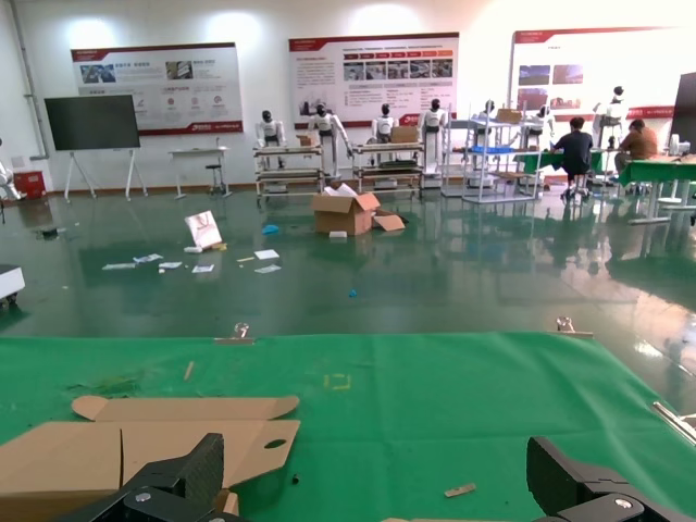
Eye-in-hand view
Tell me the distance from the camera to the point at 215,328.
2.80 m

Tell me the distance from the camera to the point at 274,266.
3.94 m

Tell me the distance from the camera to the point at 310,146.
6.65 m

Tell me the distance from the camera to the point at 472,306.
3.14 m

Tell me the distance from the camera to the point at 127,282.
3.61 m

